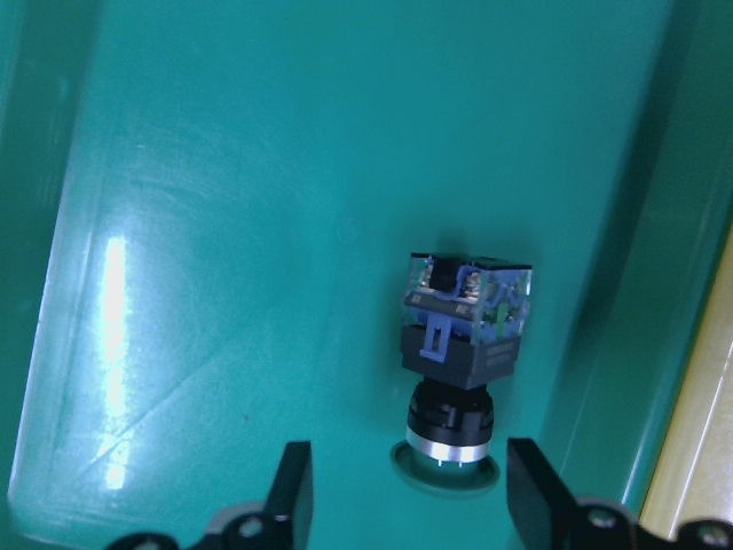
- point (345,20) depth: 19.3 centimetres
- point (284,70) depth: 19.4 centimetres
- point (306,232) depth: 20.1 centimetres
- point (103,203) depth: 19.6 centimetres
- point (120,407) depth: 20.5 centimetres
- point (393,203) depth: 20.1 centimetres
